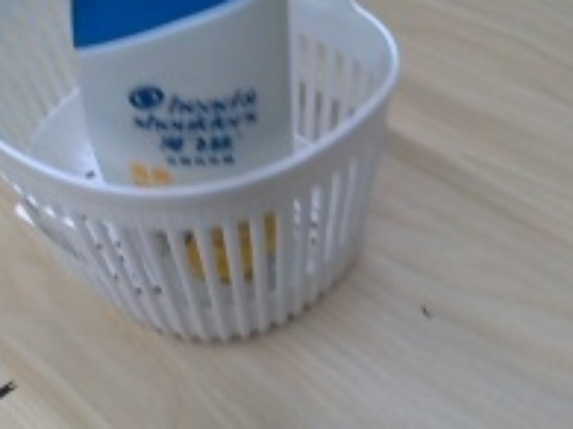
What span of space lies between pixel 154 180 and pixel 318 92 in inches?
3.84

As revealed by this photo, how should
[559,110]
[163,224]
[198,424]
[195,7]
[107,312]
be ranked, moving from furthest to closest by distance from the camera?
[559,110] → [107,312] → [198,424] → [163,224] → [195,7]

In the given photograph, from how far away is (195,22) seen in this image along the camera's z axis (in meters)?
0.152

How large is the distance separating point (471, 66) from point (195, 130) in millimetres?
214

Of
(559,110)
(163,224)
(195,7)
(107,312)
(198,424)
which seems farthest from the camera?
(559,110)

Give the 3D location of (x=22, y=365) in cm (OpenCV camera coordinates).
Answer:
(-10.4, 6.0, 24.3)

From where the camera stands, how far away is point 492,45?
1.144 feet

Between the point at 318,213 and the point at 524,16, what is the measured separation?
0.224 meters

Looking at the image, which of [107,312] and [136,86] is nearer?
[136,86]

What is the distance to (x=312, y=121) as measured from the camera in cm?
26.6

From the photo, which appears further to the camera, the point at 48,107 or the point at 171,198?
the point at 48,107

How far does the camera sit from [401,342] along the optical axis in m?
0.247

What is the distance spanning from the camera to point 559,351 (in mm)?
244

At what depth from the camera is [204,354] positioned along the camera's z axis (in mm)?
245

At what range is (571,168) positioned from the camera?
0.974ft

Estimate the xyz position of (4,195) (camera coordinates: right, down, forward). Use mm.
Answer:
(-134, -9, 293)

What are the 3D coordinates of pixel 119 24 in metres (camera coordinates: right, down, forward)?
(-0.041, -0.047, 0.154)

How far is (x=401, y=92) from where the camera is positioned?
12.94 inches

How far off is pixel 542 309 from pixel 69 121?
0.708ft

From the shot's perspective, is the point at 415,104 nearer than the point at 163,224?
No

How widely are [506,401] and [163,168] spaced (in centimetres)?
14.8

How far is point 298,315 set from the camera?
0.253 meters

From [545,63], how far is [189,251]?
0.236 metres
